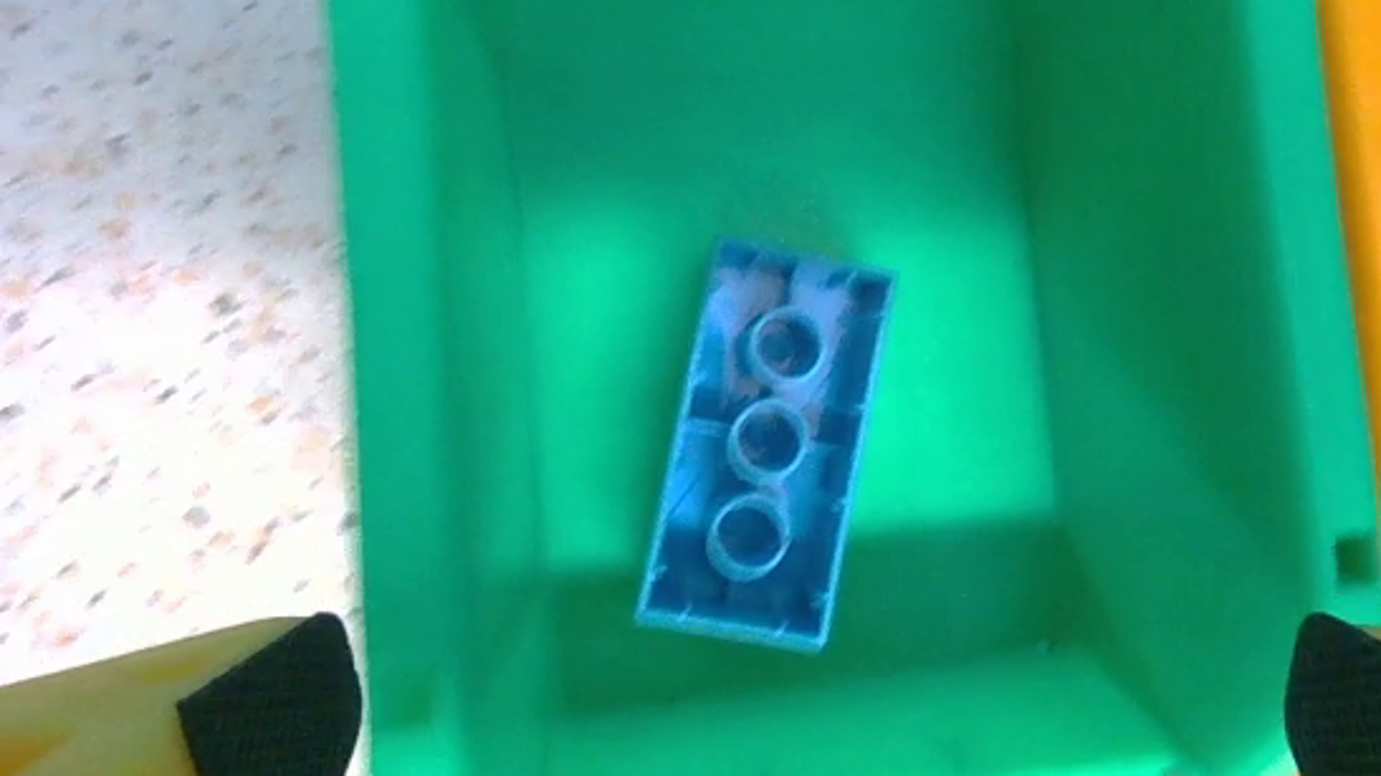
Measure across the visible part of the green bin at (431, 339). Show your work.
Real size ~ 11.9 cm
Edge pixels: (352, 322), (1347, 268)
Size in the image = sqrt((1347 - 352)**2 + (322 - 268)**2) = 996 px
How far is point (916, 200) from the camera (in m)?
0.19
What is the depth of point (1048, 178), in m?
0.19
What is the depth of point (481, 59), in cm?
15.2
